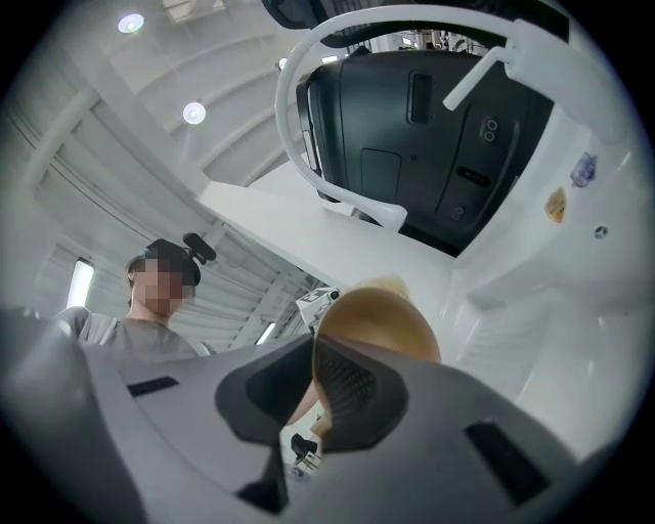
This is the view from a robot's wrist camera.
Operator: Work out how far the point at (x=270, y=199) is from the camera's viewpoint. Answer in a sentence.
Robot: The distance from the camera to the point at (x=270, y=199) is 75.9 cm.
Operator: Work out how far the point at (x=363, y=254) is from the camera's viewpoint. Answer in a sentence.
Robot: The distance from the camera to the point at (x=363, y=254) is 48.3 cm.
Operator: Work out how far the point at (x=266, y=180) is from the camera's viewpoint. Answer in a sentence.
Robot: The distance from the camera to the point at (x=266, y=180) is 272.5 cm.
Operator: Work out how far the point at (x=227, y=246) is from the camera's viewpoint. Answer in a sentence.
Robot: The distance from the camera to the point at (x=227, y=246) is 205.0 cm.
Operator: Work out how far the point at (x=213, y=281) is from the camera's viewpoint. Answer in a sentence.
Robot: The distance from the camera to the point at (x=213, y=281) is 208.0 cm.
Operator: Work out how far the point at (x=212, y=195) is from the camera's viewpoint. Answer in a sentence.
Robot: The distance from the camera to the point at (x=212, y=195) is 105.0 cm.
